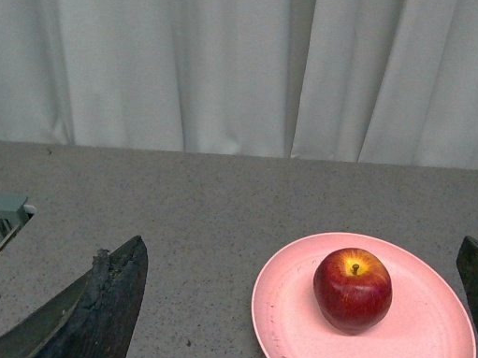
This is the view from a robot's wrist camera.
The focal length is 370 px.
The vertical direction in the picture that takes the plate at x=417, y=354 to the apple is up.
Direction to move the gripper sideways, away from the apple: left.
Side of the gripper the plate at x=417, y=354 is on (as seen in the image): right
